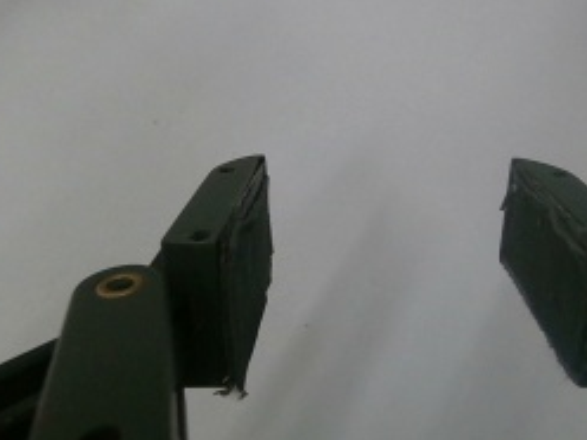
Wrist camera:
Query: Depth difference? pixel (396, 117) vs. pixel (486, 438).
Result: roughly 0.033 m
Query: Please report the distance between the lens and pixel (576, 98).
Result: roughly 0.177 m
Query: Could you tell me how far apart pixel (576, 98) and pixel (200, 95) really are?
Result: roughly 0.137 m
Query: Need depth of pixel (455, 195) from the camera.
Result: roughly 0.168 m
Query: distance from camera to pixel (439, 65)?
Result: roughly 0.184 m
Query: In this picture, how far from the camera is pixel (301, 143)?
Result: roughly 0.177 m
